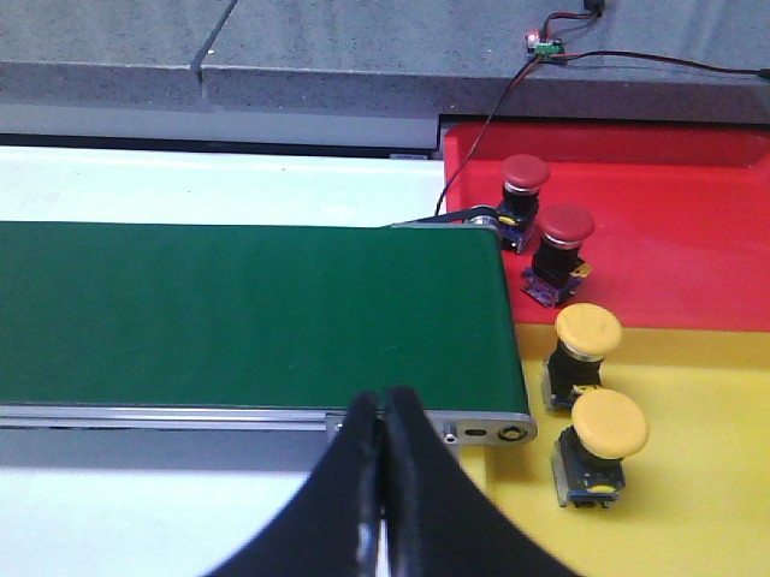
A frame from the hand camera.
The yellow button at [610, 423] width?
3.7 centimeters

